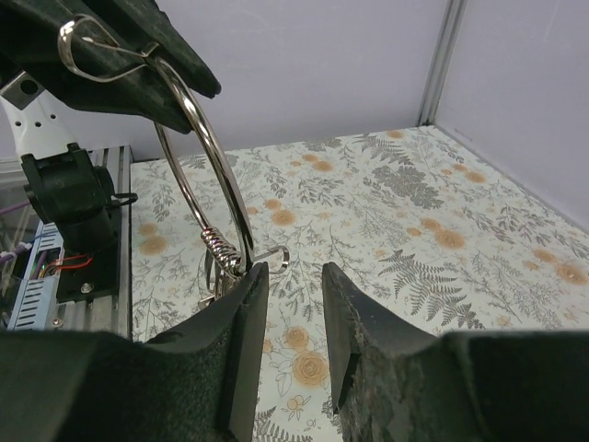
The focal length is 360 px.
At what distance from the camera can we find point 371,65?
81.1 cm

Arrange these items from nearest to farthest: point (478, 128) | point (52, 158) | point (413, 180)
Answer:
point (52, 158), point (413, 180), point (478, 128)

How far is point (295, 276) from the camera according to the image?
49.0cm

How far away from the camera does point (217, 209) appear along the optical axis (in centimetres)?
59.5

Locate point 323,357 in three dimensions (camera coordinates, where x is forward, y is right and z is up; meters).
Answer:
(0.399, 0.029, -0.147)

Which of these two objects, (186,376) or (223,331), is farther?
(223,331)

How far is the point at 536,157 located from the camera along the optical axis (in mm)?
680

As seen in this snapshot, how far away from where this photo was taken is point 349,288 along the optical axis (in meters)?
0.11

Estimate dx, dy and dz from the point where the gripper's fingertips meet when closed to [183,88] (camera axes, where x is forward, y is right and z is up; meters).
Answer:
(-0.042, -0.034, 0.059)

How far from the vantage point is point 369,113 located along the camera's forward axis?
888mm

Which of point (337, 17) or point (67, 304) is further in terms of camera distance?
point (337, 17)

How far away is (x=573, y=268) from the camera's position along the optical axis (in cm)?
52.4

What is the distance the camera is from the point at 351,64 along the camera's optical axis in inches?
31.26

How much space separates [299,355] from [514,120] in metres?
0.64

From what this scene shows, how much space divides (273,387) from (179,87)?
1.104 ft

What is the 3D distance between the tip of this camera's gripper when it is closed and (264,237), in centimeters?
40.1

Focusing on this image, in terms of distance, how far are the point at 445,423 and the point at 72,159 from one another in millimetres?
478

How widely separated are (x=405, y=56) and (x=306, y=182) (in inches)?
16.42

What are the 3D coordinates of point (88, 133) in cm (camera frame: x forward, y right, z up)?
(71.0, -41.6, 18.3)

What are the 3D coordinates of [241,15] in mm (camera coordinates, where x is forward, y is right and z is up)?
(665, -105, 391)

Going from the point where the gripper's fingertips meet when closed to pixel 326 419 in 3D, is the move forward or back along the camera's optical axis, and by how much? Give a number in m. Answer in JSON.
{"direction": "forward", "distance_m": 0.196}

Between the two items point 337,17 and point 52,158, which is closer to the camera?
point 52,158

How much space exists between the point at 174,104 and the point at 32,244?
21.24 inches

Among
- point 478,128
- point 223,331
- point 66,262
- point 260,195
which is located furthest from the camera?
point 478,128

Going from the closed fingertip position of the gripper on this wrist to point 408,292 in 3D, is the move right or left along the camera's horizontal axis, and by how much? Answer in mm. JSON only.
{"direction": "right", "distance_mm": 147}

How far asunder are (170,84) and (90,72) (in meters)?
0.03

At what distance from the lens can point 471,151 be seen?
0.80m
